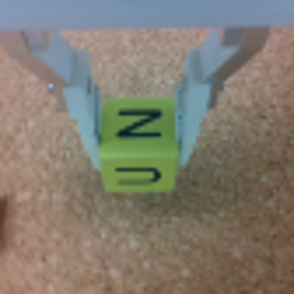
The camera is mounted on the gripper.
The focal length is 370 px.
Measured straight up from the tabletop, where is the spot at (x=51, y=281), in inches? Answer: 0
